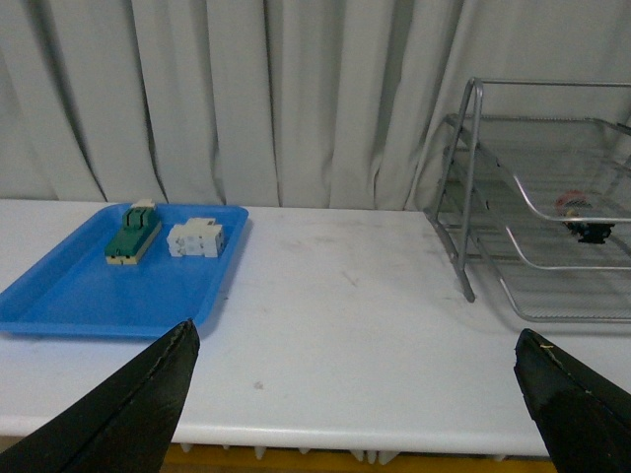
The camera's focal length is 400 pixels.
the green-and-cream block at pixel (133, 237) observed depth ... 23.5 in
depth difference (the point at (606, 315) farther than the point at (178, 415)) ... 16.4 in
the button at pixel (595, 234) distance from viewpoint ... 18.7 in
